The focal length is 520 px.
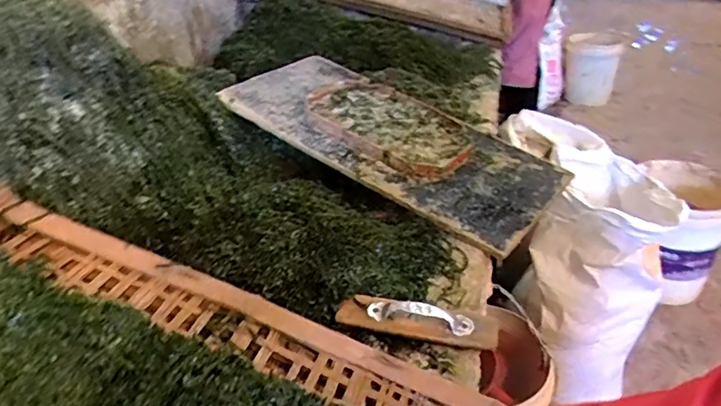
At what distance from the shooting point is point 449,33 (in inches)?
80.80

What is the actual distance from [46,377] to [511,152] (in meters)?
0.954

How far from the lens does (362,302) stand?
74.5 centimetres

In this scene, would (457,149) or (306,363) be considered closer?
(306,363)

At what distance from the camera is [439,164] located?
1.027 metres

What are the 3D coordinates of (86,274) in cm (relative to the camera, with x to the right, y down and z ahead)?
(-31.8, 8.3, 59.9)

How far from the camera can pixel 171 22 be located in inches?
62.89

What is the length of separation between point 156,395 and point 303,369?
6.50 inches

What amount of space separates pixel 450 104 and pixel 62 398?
1.077m

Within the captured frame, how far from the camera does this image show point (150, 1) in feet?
4.831

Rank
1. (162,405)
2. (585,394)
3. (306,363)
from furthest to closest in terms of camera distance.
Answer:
(585,394) > (306,363) > (162,405)

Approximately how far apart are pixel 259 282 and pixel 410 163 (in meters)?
0.429

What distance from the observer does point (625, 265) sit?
3.890 ft

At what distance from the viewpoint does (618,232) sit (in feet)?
3.761

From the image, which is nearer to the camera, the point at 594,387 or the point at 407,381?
the point at 407,381

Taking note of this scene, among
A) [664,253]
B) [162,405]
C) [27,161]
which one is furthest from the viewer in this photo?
[664,253]

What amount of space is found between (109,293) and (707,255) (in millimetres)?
1971

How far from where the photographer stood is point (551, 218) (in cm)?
119.7

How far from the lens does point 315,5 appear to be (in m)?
1.659

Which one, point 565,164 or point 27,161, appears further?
point 565,164

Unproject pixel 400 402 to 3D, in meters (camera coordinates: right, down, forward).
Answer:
(0.045, 0.221, 0.571)

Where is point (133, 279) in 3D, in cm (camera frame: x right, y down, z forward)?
(-26.5, 9.0, 60.1)

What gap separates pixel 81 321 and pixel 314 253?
12.83 inches
